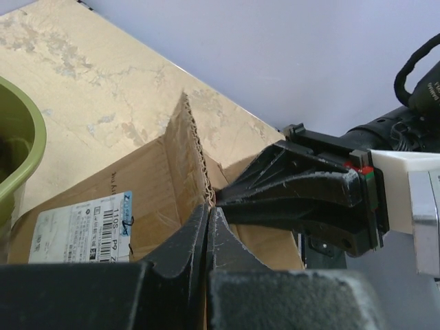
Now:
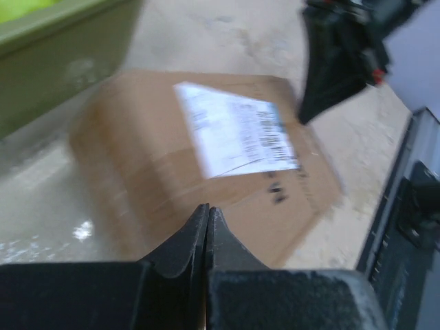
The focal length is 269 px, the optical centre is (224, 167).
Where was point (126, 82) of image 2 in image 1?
hidden
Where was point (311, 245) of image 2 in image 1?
hidden
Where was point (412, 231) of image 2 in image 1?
[323, 245]
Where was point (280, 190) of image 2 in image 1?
hidden
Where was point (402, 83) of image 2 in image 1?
[278, 118]
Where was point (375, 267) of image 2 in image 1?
hidden
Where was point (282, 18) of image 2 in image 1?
[161, 99]
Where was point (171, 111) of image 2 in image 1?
hidden
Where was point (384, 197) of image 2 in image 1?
hidden
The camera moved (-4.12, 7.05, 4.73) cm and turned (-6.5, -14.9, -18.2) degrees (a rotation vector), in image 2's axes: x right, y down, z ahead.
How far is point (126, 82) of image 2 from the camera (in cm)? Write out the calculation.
In image 1: hidden, so can't triangulate
Depth ≈ 17.6 cm
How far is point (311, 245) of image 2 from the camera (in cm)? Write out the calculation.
In image 1: hidden, so can't triangulate
Depth ≈ 40.7 cm
